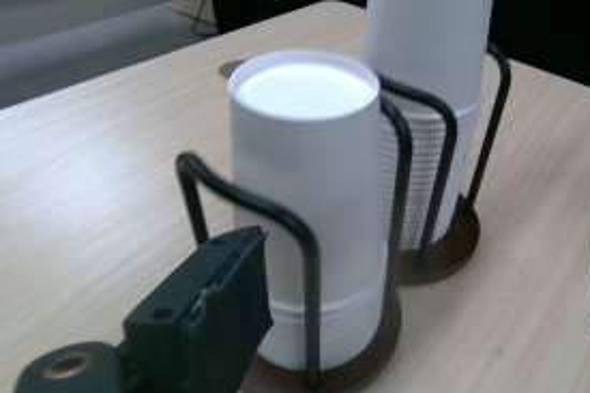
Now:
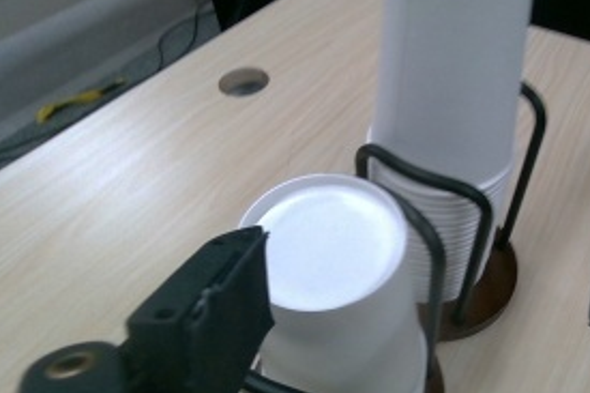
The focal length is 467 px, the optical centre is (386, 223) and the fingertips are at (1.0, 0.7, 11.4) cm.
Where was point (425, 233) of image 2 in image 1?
[398, 124]
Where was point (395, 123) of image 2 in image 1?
[380, 44]
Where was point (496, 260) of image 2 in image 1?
[461, 224]
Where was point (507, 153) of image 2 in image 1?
[475, 94]
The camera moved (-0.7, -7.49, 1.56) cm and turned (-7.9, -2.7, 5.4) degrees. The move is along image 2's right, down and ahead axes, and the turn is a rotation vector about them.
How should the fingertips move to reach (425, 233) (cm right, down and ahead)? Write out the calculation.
Same point in image 1: (398, 124)
Lens distortion: small
Corrected for the turn = (398, 124) rotated by (7.9, 2.7, -5.4) degrees = (408, 52)
Parallax in y = 52 - 233 = -181 px
Pixels from centre = 52 - 223 = -171 px
Depth = (focal length * move down - pixels from centre * move ahead) / parallax = (467 * (-7.49) - (-171) * 1.56) / (-181) = (-3497.83 - (-266.76)) / (-181) = -3231.07 / (-181) = 17.9 cm
Right of the camera = (x - centre x) * depth / focal length = (425 - 386) * 17.9 / 467 = 1.5 cm
Down from the camera = (y - centre y) * depth / focal length = (233 - 223) * 17.9 / 467 = 0.4 cm
Offset = (right, down, depth) - fingertips = (1.5, 0.4, 17.9) - (1.0, 0.7, 11.4) = (0.5, -0.3, 6.5) cm
Between the fingers? no
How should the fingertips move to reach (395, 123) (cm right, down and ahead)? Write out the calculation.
Same point in image 1: (380, 44)
Lens distortion: small
Corrected for the turn = (380, 44) rotated by (7.9, 2.7, -5.4) degrees = (381, -34)
Parallax in y = -34 - 123 = -157 px
Pixels from centre = -34 - 223 = -257 px
Depth = (focal length * move down - pixels from centre * move ahead) / parallax = (467 * (-7.49) - (-257) * 1.56) / (-157) = (-3497.83 - (-400.92)) / (-157) = -3096.91 / (-157) = 19.7 cm
Right of the camera = (x - centre x) * depth / focal length = (395 - 386) * 19.7 / 467 = 0.4 cm
Down from the camera = (y - centre y) * depth / focal length = (123 - 223) * 19.7 / 467 = -4.2 cm
Offset = (right, down, depth) - fingertips = (0.4, -4.2, 19.7) - (1.0, 0.7, 11.4) = (-0.6, -4.9, 8.3) cm
Between the fingers? no
